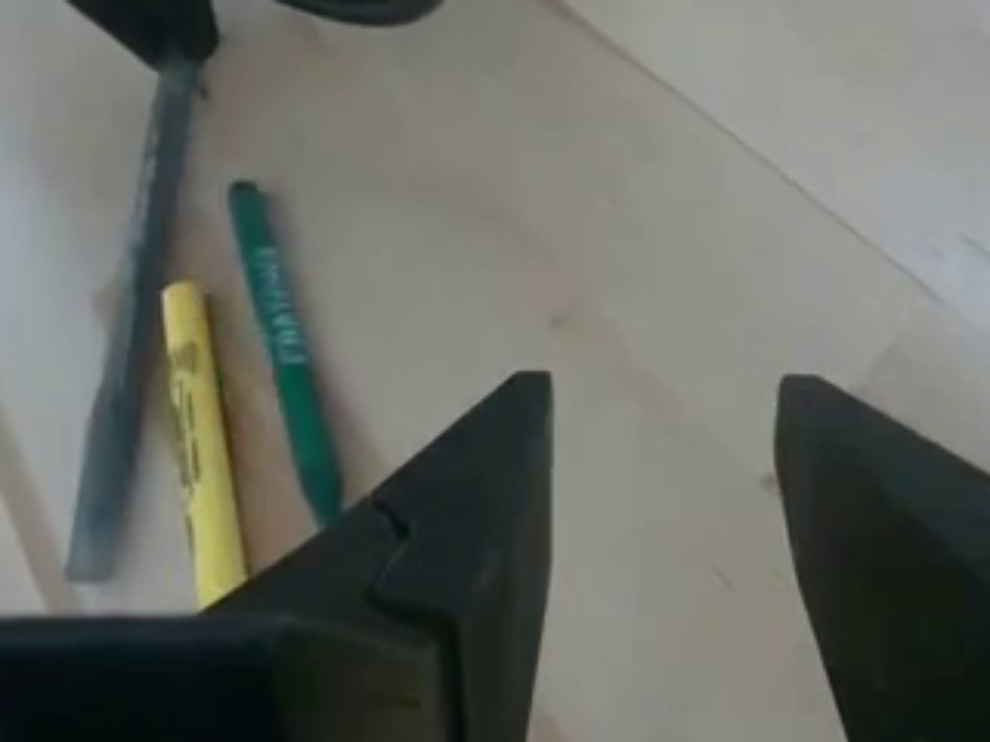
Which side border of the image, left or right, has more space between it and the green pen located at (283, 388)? right
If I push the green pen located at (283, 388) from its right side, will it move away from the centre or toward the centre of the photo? away from the centre
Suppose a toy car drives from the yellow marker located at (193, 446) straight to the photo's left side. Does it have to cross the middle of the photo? no
